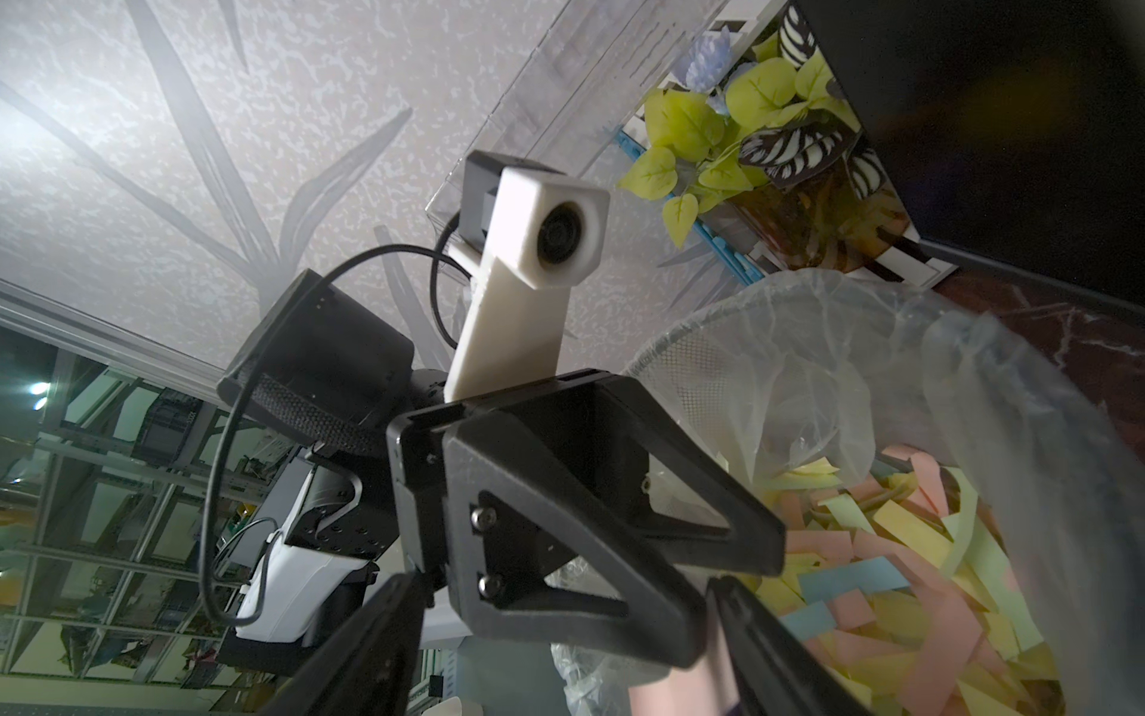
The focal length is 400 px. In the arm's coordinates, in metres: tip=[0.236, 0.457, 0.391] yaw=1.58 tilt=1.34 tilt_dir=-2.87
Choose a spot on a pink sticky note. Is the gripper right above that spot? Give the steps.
Pink sticky note: at (956, 630)
Spot straight below the gripper: (605, 603)
Gap right in the image ≈ 0.029 m
Gap up in the image ≈ 0.032 m, after correcting for the viewing angle (in raw pixels, the point is below the landing spot)
Image right, in the arm's axes = (cos(yaw), sin(yaw)) = (cos(1.58), sin(1.58)) = (-0.009, 1.000)
Image up, in the arm's axes = (-sin(yaw), cos(yaw)) = (-1.000, -0.009)
Move = gap right × image right + gap up × image up = 0.029 × (-0.009, 1.000) + 0.032 × (-1.000, -0.009) = (-0.032, 0.029) m
New position = tip + move = (0.236, 0.457) + (-0.032, 0.029) = (0.204, 0.486) m
Length of the move = √((-0.032)² + 0.029²) = 0.043 m
Lined up (within 0.02 m)? 0.043 ≥ 0.02, so no
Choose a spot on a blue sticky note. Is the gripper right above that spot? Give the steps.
Blue sticky note: at (872, 575)
Spot straight below the gripper: (605, 603)
Gap right in the image ≈ 0.001 m
Gap up in the image ≈ 0.066 m
Image right, in the arm's axes = (cos(yaw), sin(yaw)) = (cos(1.58), sin(1.58)) = (-0.009, 1.000)
Image up, in the arm's axes = (-sin(yaw), cos(yaw)) = (-1.000, -0.009)
Move = gap right × image right + gap up × image up = 0.001 × (-0.009, 1.000) + 0.066 × (-1.000, -0.009) = (-0.066, 0.000) m
New position = tip + move = (0.236, 0.457) + (-0.066, 0.000) = (0.170, 0.457) m
Length of the move = √((-0.066)² + 0.000²) = 0.066 m
Lined up (within 0.02 m)? 0.066 ≥ 0.02, so no
